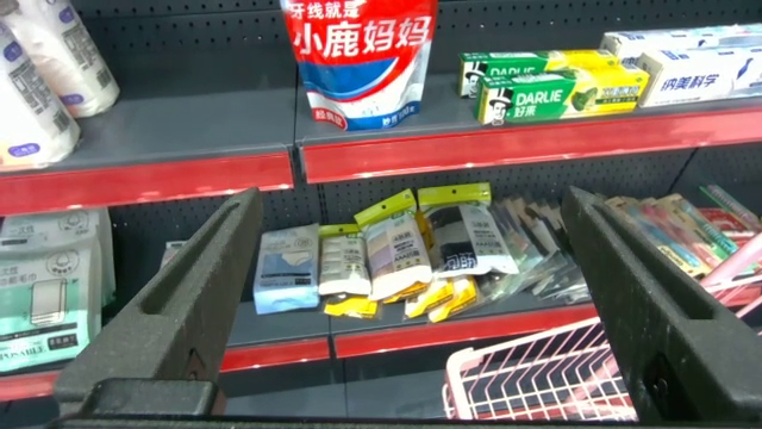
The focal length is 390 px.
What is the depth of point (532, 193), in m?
0.946
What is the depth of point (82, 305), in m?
0.679
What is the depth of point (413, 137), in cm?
41.6
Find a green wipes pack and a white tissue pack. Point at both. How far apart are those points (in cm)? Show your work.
Green wipes pack: at (49, 287), depth ~ 68.1 cm
White tissue pack: at (45, 24), depth ~ 39.8 cm
Difference across the image ~ 40.2 cm
Depth difference = 68.1 - 39.8 = 28.3 cm
Distance = sqrt(difference across the image**2 + depth difference**2) = sqrt(40.2**2 + 28.3**2) = 49.2 cm
